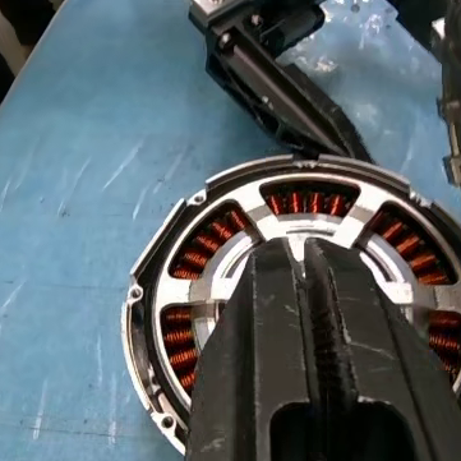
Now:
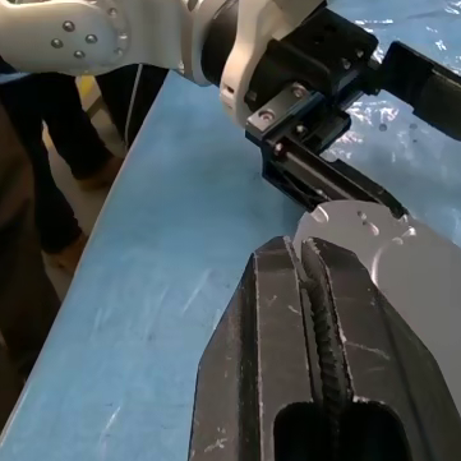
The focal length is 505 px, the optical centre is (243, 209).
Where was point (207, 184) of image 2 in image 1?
[148, 50]
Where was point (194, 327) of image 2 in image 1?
[114, 207]
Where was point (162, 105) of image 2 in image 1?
out of view
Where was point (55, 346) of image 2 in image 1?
out of view
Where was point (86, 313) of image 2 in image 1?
out of view
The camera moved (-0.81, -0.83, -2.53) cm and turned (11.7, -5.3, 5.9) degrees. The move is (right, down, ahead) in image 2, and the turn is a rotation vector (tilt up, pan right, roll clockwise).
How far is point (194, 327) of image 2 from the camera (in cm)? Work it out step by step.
In image 1: (114, 207)
Lens distortion: small
Without the rotation = (114, 207) rotated by (-11.7, 5.3, -5.9) degrees = (166, 321)
Disparity in x = 166 - 194 = -28 px
Pixels from centre = 166 - 243 = -77 px
Depth = (focal length × move right - pixels from centre × move ahead) / disparity = (505 × (-0.81) - (-77) × (-2.53)) / (-28) = (-409.05 - 194.81) / (-28) = -603.86 / (-28) = 21.6 cm
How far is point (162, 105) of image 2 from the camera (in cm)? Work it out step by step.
In image 1: out of view, so can't triangulate
Depth ≈ 37.0 cm
